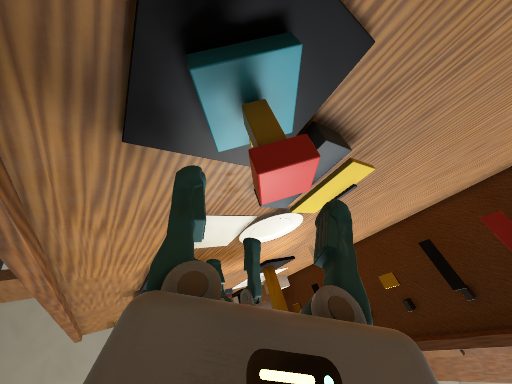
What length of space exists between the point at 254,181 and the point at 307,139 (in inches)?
2.31

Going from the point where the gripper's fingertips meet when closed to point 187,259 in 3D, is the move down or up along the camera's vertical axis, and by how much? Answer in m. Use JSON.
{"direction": "down", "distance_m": 0.021}

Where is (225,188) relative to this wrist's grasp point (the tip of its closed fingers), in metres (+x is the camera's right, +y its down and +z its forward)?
(-0.071, -0.010, 0.299)

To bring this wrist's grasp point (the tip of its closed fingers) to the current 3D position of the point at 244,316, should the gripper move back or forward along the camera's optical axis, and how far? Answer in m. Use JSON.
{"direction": "back", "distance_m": 0.080}

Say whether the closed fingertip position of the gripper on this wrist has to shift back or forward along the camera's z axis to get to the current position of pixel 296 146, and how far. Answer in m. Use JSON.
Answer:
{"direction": "forward", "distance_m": 0.033}

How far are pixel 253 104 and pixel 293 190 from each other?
10.2 cm

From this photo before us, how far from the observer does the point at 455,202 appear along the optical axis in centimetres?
113.6

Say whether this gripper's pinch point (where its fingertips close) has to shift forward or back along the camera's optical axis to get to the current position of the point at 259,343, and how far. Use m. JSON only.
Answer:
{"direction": "back", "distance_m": 0.083}

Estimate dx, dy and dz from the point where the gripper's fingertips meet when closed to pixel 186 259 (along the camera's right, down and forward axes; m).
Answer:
(-0.030, 0.021, -0.054)

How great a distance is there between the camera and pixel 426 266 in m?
1.216

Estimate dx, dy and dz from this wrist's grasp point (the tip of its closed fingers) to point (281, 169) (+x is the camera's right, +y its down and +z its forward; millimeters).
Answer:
(14, -20, 25)

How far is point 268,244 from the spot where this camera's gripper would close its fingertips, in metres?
0.795

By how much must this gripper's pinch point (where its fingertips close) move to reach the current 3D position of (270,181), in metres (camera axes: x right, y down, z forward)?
(0.007, -0.011, 0.035)

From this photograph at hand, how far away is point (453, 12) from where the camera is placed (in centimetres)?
24.7

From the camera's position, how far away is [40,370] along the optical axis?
2241 millimetres

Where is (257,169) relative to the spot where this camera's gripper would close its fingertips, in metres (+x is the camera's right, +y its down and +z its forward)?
(-0.004, -0.020, 0.024)

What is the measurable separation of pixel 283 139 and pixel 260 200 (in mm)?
60

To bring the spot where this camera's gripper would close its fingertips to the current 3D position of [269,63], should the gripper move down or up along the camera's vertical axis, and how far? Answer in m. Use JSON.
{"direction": "up", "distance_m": 0.128}

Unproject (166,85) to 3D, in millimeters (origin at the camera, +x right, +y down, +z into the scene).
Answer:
(-96, -114, 208)

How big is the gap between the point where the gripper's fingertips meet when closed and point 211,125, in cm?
14.5
